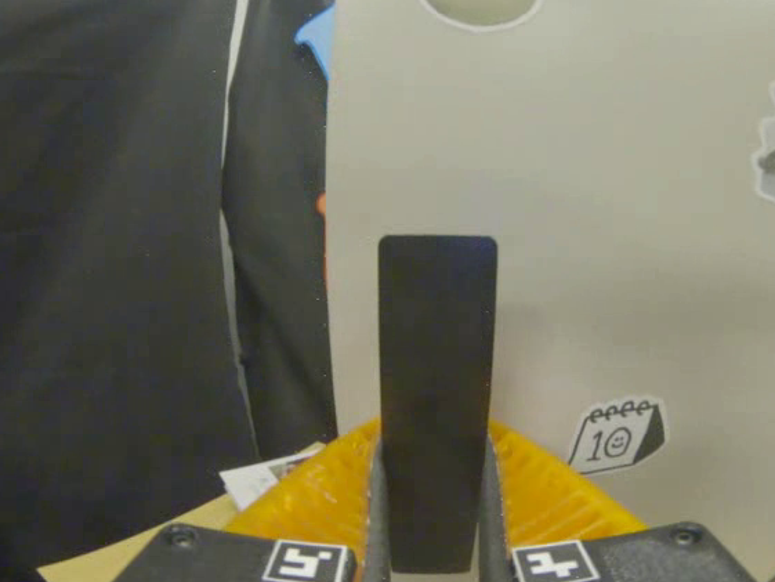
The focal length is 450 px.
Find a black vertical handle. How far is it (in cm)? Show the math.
Position in the image: (435, 268)
Edge pixels: (381, 404), (488, 404)
Size in pixels = 488 - 381 = 107 px
Physical size ~ 3.1 cm
Depth = focal length * physical size / size in pixels = 450 * 3.1 / 107 = 13.0 cm
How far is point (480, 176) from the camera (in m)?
0.150
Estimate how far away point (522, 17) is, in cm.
14.1
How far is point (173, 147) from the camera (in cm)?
97.4
